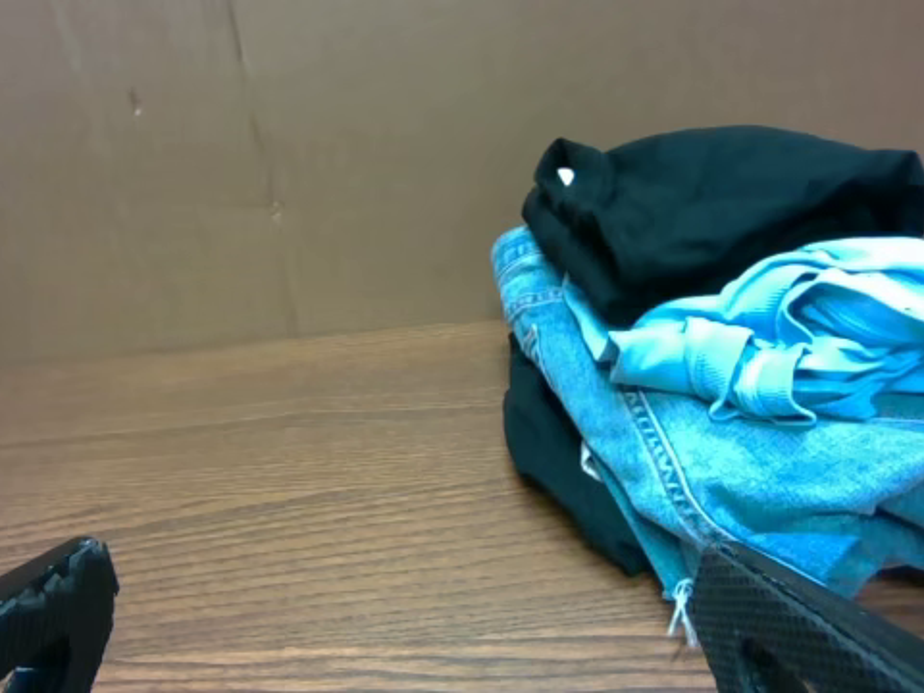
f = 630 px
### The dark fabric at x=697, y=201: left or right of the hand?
right

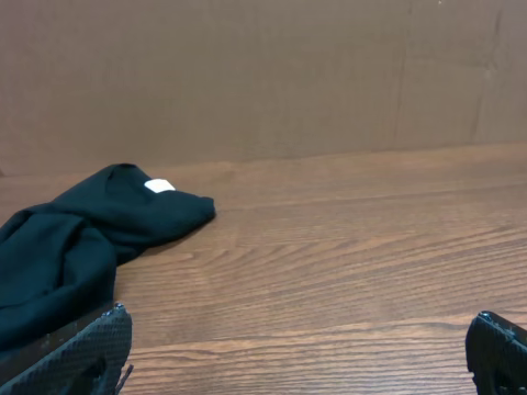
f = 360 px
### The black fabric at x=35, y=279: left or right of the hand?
left

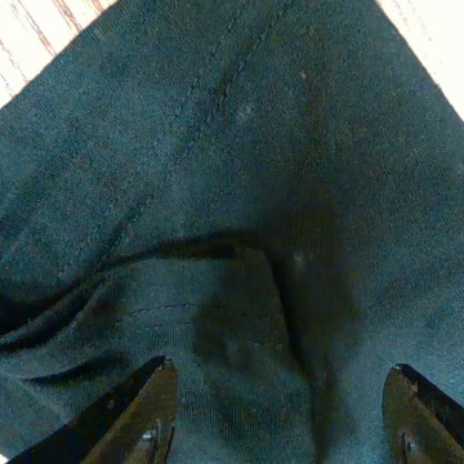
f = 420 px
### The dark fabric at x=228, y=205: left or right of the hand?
left

